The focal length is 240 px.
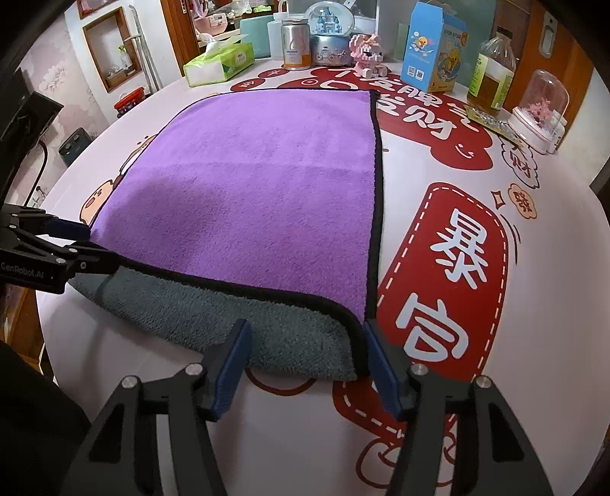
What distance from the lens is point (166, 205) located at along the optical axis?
17.8 cm

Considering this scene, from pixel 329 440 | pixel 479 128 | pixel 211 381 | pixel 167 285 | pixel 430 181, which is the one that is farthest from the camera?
pixel 479 128

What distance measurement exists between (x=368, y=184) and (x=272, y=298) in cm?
11.8

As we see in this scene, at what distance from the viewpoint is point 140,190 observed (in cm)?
19.2

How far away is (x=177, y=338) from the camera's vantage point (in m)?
0.12

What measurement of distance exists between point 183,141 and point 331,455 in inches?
12.91

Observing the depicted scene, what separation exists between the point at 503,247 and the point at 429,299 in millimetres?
102

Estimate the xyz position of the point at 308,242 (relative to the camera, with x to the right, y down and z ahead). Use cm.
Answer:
(0.1, -1.4, 15.5)

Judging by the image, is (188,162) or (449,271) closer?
(449,271)

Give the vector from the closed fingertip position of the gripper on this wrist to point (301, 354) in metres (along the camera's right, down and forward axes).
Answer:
(-0.004, 0.012, -0.013)

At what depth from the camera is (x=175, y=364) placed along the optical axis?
0.12 m

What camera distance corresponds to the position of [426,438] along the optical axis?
0.04 m

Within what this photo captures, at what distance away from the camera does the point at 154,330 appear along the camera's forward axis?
4.93 inches

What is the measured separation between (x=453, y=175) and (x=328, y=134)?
0.444 ft

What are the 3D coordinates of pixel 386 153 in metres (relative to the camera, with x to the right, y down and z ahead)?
(0.080, -0.108, 0.202)

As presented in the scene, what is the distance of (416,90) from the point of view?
0.29 metres

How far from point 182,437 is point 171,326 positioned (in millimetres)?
98

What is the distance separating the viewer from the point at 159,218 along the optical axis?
17.2 cm

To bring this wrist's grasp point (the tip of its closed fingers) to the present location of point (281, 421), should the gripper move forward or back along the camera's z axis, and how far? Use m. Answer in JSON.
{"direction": "back", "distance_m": 0.019}

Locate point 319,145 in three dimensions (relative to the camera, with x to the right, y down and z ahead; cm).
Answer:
(1.3, -11.0, 20.1)

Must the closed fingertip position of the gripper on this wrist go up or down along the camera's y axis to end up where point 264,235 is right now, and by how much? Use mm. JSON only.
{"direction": "up", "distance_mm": 55}

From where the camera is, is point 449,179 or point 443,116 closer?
point 449,179

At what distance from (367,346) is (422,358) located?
0.155 feet

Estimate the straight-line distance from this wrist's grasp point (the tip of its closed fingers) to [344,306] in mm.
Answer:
24

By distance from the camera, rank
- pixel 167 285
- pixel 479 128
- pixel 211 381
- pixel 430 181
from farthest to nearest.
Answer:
pixel 479 128
pixel 430 181
pixel 167 285
pixel 211 381

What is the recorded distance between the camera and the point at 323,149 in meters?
0.20
